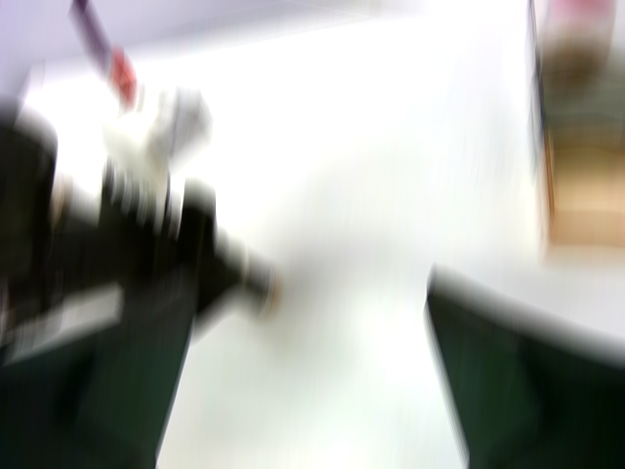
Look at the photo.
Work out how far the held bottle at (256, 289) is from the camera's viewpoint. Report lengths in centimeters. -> Approx. 36.6 cm
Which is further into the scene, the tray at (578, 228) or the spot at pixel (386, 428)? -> The spot at pixel (386, 428)
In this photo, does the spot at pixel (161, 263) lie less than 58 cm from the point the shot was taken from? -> Yes
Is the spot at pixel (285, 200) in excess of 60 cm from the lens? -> No
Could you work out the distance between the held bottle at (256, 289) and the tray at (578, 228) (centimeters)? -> Approx. 26.5 cm
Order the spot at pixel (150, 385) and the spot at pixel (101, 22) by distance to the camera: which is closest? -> The spot at pixel (150, 385)
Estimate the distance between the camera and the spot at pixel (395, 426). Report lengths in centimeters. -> Approx. 31.6 cm
